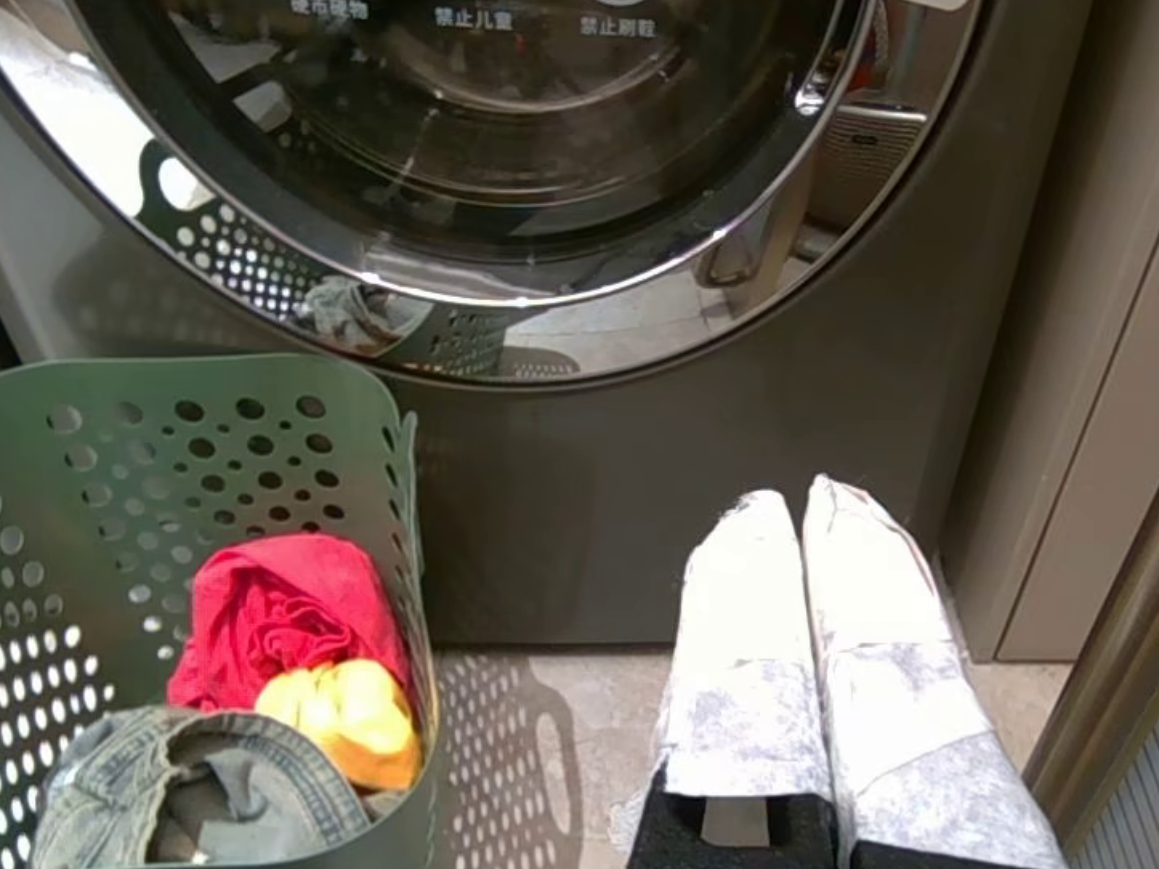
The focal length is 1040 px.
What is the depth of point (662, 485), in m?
0.75
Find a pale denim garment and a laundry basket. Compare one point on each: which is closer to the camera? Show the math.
Pale denim garment: at (185, 784), depth ≈ 59.7 cm
Laundry basket: at (85, 472), depth ≈ 67.2 cm
Depths: 59.7 < 67.2
Answer: pale denim garment
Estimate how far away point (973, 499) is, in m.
0.86
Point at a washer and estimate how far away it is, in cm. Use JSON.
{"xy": [634, 202], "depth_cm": 60.4}
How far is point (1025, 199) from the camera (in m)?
0.63
